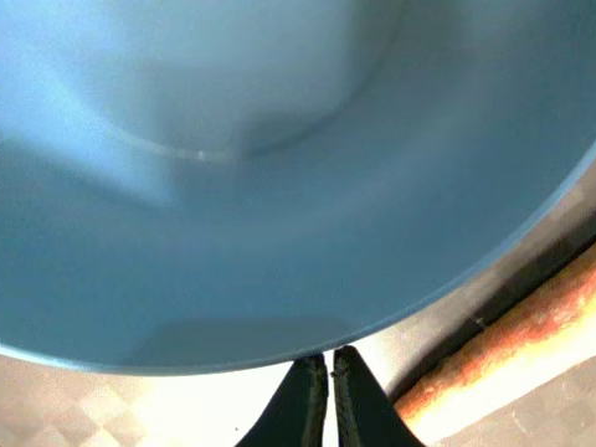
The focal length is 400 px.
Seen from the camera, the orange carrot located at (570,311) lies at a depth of 11.0 centimeters.
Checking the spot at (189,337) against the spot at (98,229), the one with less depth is the spot at (189,337).
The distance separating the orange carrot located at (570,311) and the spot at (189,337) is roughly 10.4 centimeters.
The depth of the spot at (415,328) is 13.4 centimeters.
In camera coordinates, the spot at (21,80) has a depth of 11.6 centimeters.
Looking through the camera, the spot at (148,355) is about 8.5 centimeters away.
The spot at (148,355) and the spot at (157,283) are 2.1 centimeters apart.
